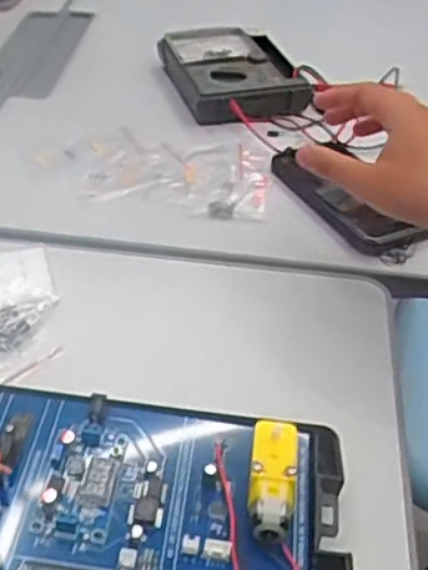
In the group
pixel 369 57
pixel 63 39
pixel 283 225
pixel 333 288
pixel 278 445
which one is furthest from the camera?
pixel 369 57

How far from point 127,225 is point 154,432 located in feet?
0.76

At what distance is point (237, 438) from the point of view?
410mm

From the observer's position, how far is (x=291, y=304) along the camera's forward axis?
548 mm

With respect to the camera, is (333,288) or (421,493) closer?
(333,288)

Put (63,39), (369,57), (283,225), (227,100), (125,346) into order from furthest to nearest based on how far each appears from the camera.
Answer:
(369,57), (63,39), (227,100), (283,225), (125,346)

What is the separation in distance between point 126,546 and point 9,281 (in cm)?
25.1

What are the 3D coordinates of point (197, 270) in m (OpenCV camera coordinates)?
(-0.013, -0.012, 0.574)

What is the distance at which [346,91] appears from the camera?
501 mm

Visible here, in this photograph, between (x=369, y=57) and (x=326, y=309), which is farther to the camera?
(x=369, y=57)

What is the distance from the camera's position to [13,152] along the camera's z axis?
691 millimetres

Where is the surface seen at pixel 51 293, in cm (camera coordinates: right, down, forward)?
(-12.0, 0.7, 53.5)

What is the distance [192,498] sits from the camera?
1.255 ft

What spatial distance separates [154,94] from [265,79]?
0.402ft

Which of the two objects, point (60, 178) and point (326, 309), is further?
point (60, 178)

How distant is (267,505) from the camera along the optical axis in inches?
14.21

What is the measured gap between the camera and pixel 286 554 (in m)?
0.36

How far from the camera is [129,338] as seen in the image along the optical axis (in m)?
0.52

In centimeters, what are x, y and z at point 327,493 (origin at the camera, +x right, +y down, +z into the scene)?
(5.9, 10.9, 38.7)

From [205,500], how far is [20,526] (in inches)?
3.78

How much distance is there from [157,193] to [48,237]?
0.340 feet

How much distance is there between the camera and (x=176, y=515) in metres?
0.38

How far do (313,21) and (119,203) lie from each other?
68.8 cm
